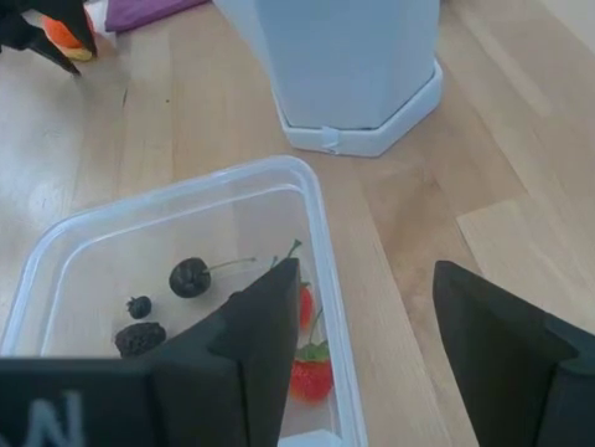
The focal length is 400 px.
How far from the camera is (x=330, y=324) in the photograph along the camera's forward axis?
0.155 meters

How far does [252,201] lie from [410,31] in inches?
5.02

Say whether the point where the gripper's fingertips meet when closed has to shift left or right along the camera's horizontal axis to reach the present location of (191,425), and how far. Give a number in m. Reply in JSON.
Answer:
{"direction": "left", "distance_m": 0.030}

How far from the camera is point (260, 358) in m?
0.069

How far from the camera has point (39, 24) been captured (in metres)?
0.507

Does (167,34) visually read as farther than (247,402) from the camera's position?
Yes

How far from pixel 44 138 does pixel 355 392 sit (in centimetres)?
40.7

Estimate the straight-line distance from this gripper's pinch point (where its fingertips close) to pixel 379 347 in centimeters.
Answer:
11.9

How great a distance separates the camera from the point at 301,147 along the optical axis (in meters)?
0.295

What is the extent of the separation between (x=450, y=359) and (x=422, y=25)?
0.202 m

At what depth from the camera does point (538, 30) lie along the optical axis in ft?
0.965

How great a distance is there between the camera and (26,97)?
470 mm

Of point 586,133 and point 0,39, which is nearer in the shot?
point 586,133

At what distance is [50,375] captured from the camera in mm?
38

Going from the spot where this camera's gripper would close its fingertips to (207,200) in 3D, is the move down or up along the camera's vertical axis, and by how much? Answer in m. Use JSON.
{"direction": "up", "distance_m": 0.031}

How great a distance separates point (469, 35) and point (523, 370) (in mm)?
321

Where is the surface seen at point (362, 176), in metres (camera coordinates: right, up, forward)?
(0.045, 0.031, 0.274)

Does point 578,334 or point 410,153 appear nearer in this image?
point 578,334

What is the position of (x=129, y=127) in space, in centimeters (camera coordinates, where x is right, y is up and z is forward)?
(-15.2, 8.8, 38.4)

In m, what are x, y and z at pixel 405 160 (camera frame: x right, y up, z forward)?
(0.073, 0.042, 0.270)

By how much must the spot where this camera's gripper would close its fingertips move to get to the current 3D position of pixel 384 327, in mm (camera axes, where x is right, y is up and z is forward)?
(29, -38, 111)

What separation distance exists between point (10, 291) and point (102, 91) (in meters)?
0.216

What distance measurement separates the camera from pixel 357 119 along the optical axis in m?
0.257

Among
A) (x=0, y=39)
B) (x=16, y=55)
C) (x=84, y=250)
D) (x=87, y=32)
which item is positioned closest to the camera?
(x=84, y=250)

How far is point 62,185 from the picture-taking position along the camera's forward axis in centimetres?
36.9

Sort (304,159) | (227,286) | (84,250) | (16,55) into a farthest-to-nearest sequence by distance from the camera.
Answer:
(16,55) → (304,159) → (227,286) → (84,250)

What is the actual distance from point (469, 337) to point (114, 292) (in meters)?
0.237
